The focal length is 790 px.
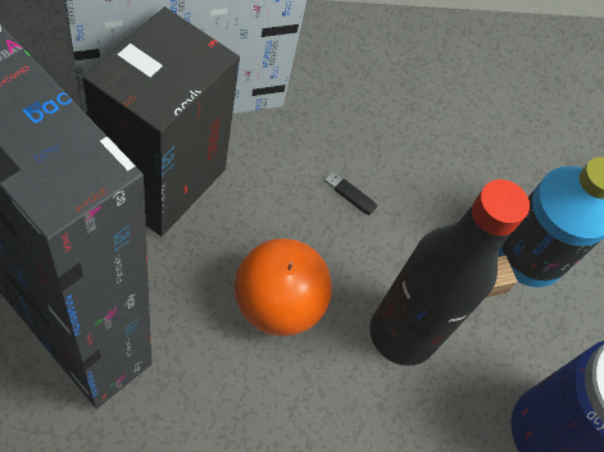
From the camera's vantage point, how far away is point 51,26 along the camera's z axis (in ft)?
2.553

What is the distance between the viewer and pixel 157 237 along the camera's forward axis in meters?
0.690

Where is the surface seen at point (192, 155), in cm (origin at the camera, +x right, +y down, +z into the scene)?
(-8.7, -5.6, 63.1)

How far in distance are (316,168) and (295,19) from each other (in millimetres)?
147

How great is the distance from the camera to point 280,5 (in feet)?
2.107

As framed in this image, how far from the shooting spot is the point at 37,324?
57.5 cm

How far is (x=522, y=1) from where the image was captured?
2.217 meters

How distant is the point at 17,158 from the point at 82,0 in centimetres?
24.8

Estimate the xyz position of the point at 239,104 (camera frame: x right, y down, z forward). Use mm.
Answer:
(-60, -116, 750)

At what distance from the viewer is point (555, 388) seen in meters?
0.584

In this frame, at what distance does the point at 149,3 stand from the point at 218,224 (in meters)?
0.205

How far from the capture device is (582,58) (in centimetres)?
86.4

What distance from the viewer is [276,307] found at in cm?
61.1

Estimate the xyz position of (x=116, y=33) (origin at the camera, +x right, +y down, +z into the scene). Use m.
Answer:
(-0.146, -0.151, 0.617)

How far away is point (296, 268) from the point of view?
616 millimetres
